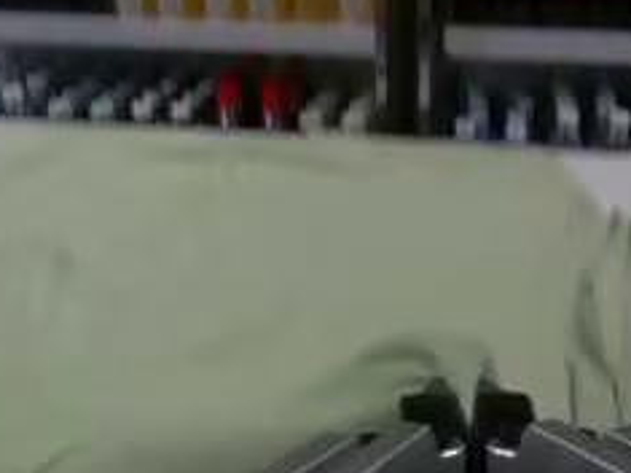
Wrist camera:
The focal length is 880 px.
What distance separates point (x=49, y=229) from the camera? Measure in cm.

It's about 56.4 cm away.

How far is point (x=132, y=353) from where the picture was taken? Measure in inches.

Looks like 16.9 in.

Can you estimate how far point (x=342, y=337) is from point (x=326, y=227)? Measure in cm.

My estimate is 12.7 cm.

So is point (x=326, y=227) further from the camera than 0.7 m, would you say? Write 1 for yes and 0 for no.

0

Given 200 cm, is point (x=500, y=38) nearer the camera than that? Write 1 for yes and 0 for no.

1

